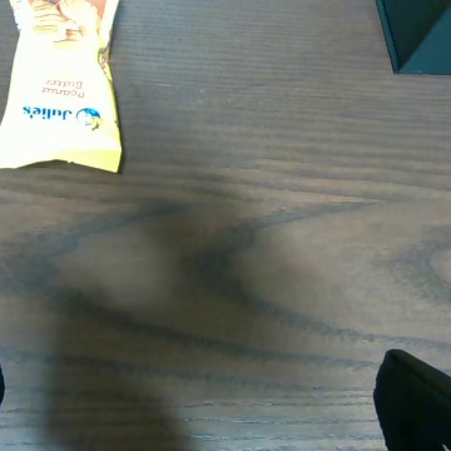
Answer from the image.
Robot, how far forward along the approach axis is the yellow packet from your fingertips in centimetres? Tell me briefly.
Estimated 13.7 cm.
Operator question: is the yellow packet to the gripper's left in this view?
yes
